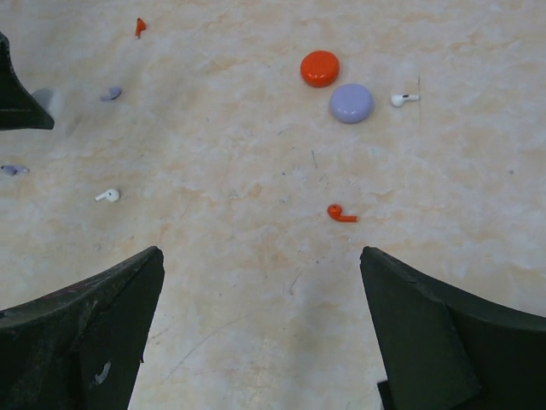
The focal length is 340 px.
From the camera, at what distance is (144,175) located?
41.7 centimetres

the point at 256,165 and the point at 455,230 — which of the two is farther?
the point at 256,165

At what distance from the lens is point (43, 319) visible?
0.072 meters

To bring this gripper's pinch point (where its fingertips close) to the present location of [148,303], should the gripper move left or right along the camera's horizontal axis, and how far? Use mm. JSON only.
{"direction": "left", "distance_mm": 45}

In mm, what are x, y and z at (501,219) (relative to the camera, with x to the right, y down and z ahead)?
(224, 11, 325)

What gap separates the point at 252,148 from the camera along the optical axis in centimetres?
40.5

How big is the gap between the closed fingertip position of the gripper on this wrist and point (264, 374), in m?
0.208

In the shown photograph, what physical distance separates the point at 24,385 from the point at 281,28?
506 mm

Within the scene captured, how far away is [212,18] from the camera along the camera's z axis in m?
0.508

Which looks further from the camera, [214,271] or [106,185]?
[106,185]

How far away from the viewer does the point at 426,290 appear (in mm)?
94

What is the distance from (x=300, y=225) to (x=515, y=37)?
0.352 metres

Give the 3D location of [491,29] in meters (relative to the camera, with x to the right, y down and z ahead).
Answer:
(0.274, -0.223, 0.414)

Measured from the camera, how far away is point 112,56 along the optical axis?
1.685 feet

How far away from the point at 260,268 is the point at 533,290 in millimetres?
252

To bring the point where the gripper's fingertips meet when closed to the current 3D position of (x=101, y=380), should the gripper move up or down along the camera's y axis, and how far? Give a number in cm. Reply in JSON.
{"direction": "down", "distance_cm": 2.8}

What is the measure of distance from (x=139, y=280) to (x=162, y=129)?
0.359 m

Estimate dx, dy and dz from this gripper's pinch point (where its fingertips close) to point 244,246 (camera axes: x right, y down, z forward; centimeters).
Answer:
(-2.7, 2.1, 21.0)

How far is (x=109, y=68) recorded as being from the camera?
504mm

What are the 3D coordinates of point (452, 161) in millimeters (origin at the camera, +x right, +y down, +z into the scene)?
(193, -49, 356)

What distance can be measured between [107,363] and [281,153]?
0.324m

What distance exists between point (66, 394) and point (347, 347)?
0.269 m

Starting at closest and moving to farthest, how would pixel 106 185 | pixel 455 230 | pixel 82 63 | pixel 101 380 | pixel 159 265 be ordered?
1. pixel 101 380
2. pixel 159 265
3. pixel 455 230
4. pixel 106 185
5. pixel 82 63

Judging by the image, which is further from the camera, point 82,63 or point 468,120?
point 82,63

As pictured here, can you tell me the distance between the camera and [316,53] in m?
0.420

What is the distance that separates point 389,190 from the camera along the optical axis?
0.356 metres

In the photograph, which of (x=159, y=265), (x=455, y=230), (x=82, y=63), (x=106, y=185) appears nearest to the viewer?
(x=159, y=265)
